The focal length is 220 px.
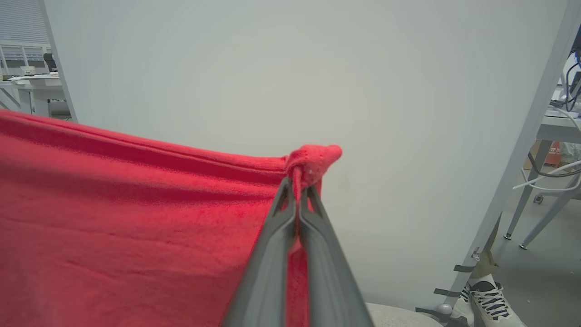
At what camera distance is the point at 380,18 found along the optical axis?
408 millimetres

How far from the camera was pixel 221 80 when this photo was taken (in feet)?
1.756

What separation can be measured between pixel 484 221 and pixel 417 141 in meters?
0.249

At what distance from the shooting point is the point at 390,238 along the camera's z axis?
0.566 meters

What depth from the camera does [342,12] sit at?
0.421 metres

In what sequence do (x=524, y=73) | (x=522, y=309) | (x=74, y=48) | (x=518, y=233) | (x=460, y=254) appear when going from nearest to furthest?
(x=524, y=73) < (x=460, y=254) < (x=74, y=48) < (x=522, y=309) < (x=518, y=233)

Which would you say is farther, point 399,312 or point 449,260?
point 449,260

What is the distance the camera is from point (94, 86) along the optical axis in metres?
0.640

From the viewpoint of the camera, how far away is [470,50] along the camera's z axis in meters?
0.387

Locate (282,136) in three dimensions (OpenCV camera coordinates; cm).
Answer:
(-2.0, -6.2, 54.4)

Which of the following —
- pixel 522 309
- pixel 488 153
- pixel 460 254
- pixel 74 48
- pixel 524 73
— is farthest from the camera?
pixel 522 309

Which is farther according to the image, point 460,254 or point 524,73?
point 460,254

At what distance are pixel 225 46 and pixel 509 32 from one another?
543 millimetres

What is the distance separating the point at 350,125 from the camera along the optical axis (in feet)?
1.611

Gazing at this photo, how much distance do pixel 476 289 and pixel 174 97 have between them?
1191mm

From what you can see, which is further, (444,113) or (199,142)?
(199,142)

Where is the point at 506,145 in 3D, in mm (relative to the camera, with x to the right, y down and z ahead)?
(424, -34, 423)

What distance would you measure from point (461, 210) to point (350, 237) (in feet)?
0.866

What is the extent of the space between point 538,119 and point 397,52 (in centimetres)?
28.7

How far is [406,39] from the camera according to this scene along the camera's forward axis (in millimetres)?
408

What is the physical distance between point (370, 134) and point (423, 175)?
0.486 ft

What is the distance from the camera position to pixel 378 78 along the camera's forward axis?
1.457 feet

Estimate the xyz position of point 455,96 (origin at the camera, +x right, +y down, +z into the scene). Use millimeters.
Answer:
(315, -127, 418)
